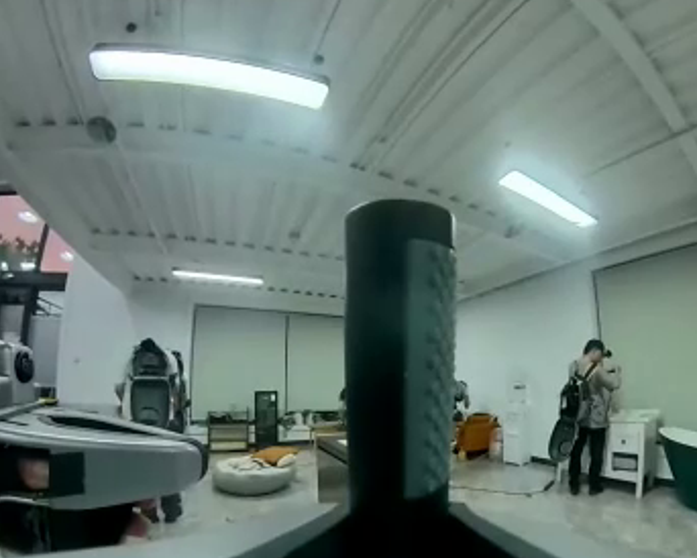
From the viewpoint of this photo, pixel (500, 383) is 4.0 meters away.
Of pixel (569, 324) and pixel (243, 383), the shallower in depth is pixel (569, 324).
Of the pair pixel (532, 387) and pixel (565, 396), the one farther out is pixel (532, 387).
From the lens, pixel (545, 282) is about 3.7 meters away.
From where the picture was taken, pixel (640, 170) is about 1.9 meters away.
